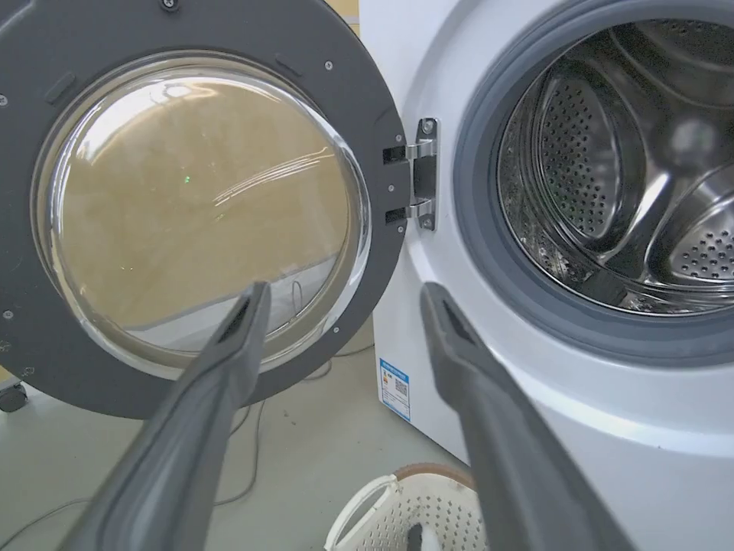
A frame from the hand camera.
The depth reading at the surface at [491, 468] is 69 millimeters.
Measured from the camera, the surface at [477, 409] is 77 millimeters away.
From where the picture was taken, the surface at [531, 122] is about 752 millimeters away.
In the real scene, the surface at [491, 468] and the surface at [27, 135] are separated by 375 millimeters, point to point.
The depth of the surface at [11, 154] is 262 millimeters.
